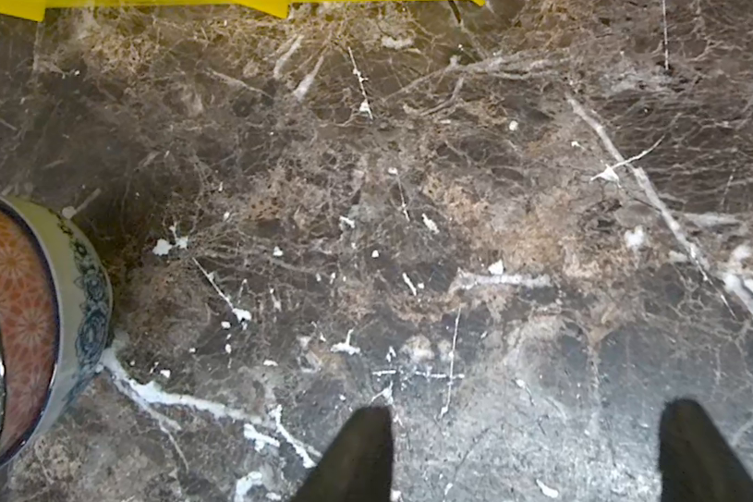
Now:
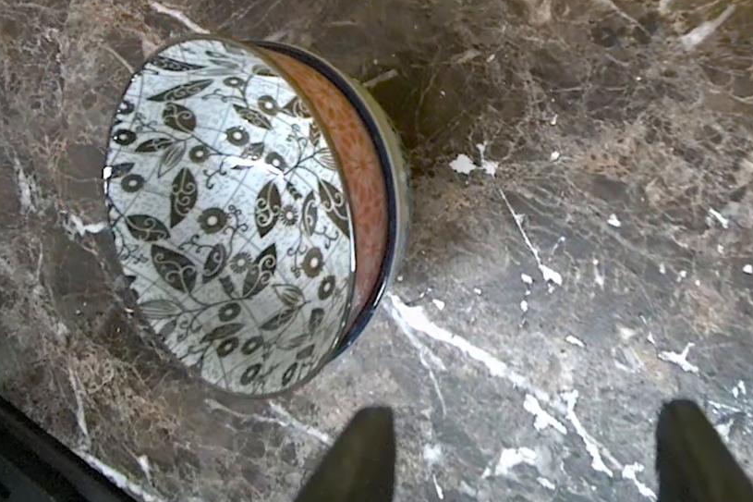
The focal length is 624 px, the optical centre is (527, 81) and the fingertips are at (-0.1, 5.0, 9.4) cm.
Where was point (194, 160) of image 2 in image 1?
out of view
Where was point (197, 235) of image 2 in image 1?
out of view
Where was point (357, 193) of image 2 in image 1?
[0, 284]
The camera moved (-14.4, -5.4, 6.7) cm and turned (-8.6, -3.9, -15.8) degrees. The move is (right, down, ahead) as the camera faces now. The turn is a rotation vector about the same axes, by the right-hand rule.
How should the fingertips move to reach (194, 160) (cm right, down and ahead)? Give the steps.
Match in image 1: out of view, so can't triangulate
Depth ≈ 25.3 cm
Right of the camera ≈ -13.5 cm
Down from the camera ≈ 3.0 cm
From the fingertips = (right, down, depth) - fingertips = (-13.5, 3.0, 25.3) - (-0.1, 5.0, 9.4) = (-13.4, -2.0, 15.9) cm
Would the fingertips close on that exact spot? no
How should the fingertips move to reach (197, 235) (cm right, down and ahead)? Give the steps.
Match in image 1: out of view, so can't triangulate
Depth ≈ 25.4 cm
Right of the camera ≈ -13.5 cm
Down from the camera ≈ 5.9 cm
From the fingertips = (right, down, depth) - fingertips = (-13.5, 5.9, 25.4) - (-0.1, 5.0, 9.4) = (-13.4, 0.9, 16.0) cm
Would the fingertips close on that exact spot? no
